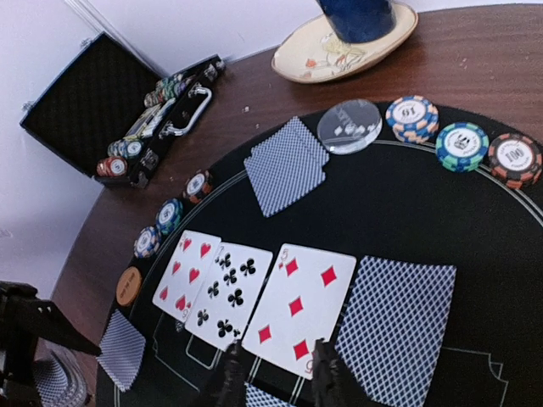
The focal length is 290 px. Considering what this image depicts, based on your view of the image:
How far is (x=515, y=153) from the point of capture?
14.5 cm

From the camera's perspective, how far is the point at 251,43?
48.8cm

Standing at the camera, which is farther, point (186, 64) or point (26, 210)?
point (186, 64)

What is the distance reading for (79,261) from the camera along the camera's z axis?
1.410ft

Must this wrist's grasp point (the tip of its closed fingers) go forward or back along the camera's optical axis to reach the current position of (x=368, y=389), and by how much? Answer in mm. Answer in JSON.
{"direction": "back", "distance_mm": 33}

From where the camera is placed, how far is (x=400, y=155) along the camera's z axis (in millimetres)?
208

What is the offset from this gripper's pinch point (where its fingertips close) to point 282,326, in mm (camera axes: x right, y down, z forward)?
(3, 31, 91)

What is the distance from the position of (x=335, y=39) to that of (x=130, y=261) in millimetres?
401

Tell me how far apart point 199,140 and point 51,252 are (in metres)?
0.43

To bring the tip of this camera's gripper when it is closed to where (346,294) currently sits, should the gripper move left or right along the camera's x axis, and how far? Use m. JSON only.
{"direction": "right", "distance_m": 0.043}

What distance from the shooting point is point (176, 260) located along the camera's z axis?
0.28 metres

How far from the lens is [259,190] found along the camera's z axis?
26.4 cm

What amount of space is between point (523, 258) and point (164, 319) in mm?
290

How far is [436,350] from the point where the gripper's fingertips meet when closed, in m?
0.09

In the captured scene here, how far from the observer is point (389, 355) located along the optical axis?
0.14 meters

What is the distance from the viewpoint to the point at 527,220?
0.13 meters

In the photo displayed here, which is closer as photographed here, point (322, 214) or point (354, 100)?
point (322, 214)

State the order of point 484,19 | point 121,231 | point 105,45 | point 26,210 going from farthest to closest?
point 105,45 → point 26,210 → point 121,231 → point 484,19

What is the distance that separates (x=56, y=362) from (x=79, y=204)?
47.7 centimetres

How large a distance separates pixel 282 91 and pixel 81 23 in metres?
0.58

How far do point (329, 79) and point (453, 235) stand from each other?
0.21 m

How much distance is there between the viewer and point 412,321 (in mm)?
142

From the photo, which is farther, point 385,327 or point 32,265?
point 32,265

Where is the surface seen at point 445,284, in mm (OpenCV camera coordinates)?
(97, 47, 140)

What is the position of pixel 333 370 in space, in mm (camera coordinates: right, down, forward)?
(18, 52, 77)

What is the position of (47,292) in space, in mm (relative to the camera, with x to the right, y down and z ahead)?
(-488, 196, 461)

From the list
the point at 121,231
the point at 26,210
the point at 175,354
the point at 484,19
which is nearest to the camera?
the point at 175,354
